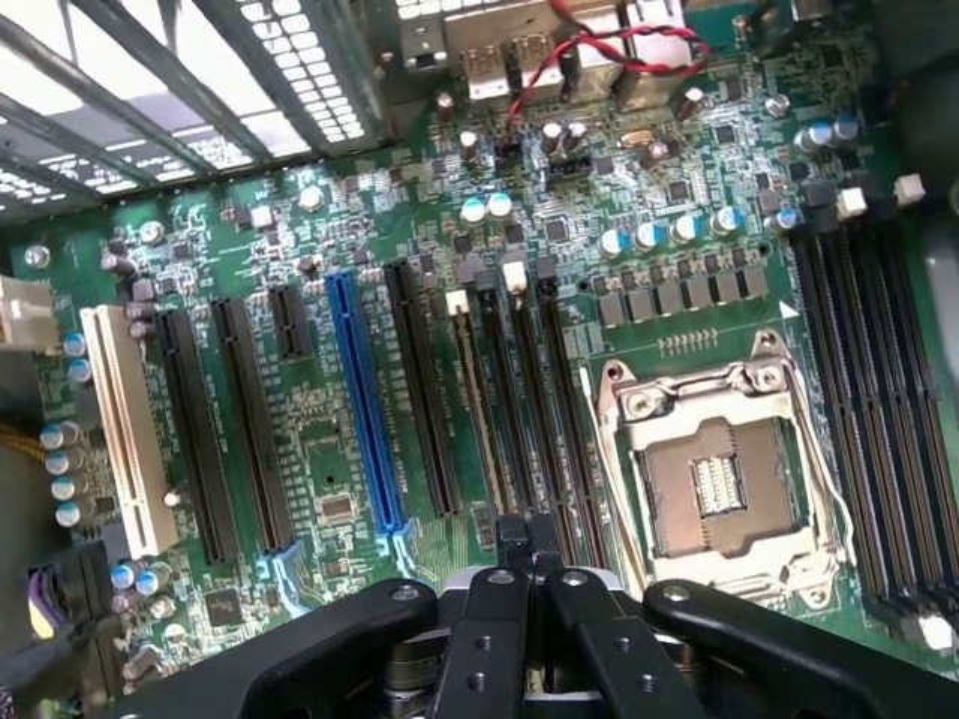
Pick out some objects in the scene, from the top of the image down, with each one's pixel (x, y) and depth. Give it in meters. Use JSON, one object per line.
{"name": "red black twisted wire", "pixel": [583, 33], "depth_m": 0.181}
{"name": "green motherboard", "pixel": [657, 235], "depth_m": 0.201}

